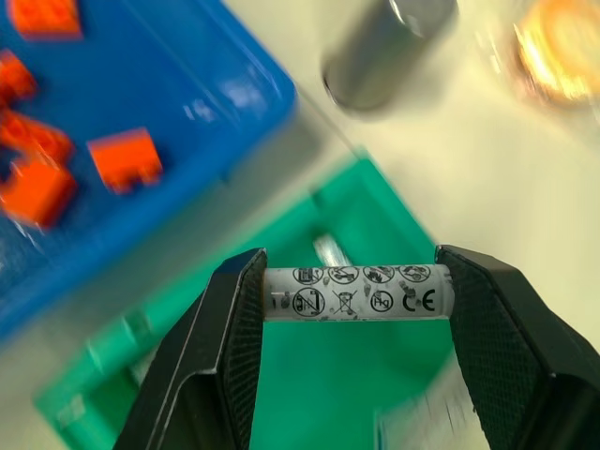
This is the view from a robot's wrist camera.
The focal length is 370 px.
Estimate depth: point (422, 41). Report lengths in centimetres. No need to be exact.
21

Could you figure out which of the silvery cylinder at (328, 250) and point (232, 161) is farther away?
silvery cylinder at (328, 250)

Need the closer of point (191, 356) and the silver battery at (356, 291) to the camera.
point (191, 356)

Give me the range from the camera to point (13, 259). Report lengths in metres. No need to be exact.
0.18

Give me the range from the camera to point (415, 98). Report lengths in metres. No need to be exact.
0.29

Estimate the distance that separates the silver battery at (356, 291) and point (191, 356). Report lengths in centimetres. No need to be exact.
5

